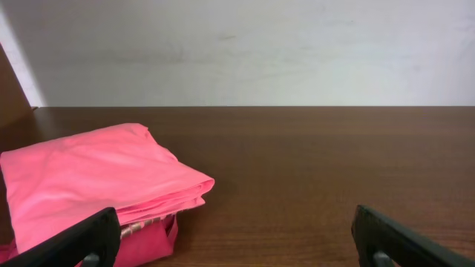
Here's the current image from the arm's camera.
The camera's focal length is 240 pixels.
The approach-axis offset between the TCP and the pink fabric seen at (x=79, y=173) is 0.146 meters.
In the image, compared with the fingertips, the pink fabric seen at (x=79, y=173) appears higher.
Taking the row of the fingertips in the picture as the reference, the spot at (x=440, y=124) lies above it.
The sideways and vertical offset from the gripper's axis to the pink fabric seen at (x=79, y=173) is 0.174 meters left and 0.083 meters down.
